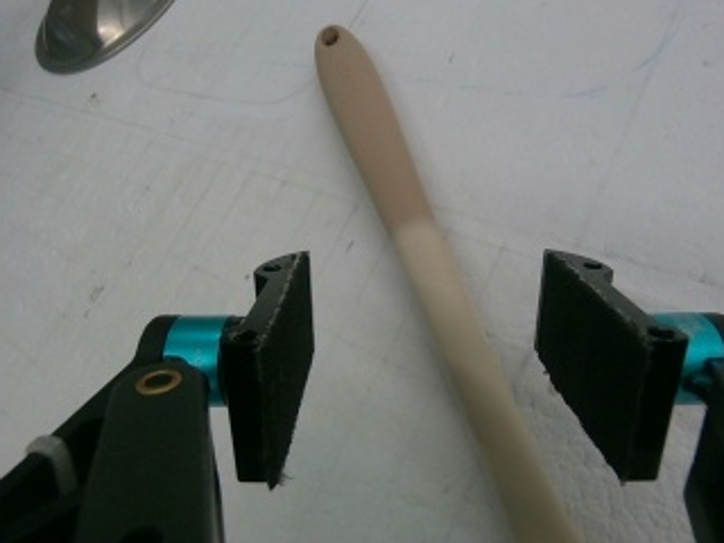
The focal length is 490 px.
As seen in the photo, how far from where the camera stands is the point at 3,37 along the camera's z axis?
402 mm

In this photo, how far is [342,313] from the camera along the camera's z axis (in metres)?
0.17

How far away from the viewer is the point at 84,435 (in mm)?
66

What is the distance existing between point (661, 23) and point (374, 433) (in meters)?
0.17

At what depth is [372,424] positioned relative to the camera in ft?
0.50

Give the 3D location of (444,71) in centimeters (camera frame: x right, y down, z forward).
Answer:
(3.3, -8.0, 19.6)

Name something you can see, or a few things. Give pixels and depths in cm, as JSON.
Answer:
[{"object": "spoon handle", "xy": [428, 256], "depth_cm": 16.0}]

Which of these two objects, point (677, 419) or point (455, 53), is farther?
point (455, 53)

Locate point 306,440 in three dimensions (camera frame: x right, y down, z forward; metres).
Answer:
(-0.018, 0.054, 0.158)

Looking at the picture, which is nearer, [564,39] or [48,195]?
[564,39]

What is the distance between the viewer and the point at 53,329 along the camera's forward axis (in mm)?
230

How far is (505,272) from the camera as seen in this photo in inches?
6.02

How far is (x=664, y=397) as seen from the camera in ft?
0.22

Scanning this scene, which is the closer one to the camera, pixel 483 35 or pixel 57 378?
pixel 483 35

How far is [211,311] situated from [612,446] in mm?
155

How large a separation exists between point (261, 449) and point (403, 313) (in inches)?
3.66

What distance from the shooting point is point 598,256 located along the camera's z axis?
0.14 m

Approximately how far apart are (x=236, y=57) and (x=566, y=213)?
193 millimetres
